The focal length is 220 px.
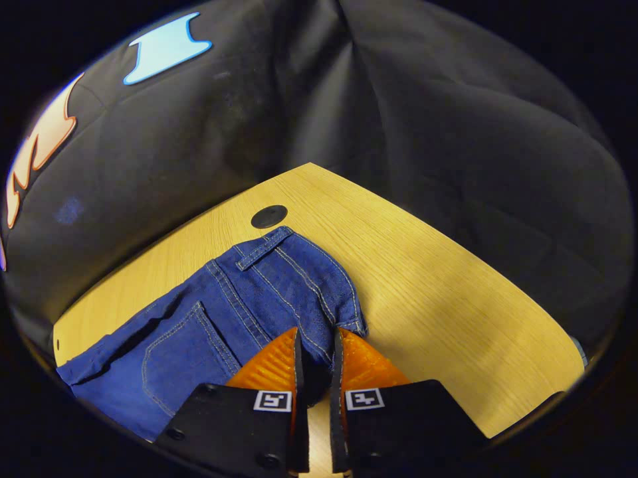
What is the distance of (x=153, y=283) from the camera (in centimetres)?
23.4

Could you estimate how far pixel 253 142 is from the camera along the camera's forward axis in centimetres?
35.3

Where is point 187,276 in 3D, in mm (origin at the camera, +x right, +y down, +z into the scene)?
(-170, 54, 234)

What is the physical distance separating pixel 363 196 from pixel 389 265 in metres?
0.142

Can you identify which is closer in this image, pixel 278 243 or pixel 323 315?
pixel 323 315

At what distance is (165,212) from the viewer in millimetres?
305

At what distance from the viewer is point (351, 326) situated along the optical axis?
0.136 metres

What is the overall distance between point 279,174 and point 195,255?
26.1cm

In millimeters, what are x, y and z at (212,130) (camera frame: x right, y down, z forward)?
(-182, -214, 288)

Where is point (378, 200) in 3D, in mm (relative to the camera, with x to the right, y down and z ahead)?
(80, -59, 276)

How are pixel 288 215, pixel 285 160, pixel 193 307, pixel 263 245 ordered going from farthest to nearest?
pixel 285 160, pixel 288 215, pixel 263 245, pixel 193 307

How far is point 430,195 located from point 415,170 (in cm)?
8.8

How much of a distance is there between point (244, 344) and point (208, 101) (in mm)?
389

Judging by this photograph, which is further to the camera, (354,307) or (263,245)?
(263,245)

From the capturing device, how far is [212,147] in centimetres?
30.6

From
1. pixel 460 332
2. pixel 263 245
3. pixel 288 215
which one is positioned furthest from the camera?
pixel 288 215

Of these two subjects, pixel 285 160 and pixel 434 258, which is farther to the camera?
pixel 285 160

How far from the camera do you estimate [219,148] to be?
317 millimetres

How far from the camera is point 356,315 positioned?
14.3 cm

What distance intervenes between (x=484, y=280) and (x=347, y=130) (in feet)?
1.521

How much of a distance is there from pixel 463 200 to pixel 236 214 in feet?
1.724

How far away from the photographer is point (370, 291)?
17.2 cm

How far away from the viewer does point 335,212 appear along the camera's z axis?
0.274 m
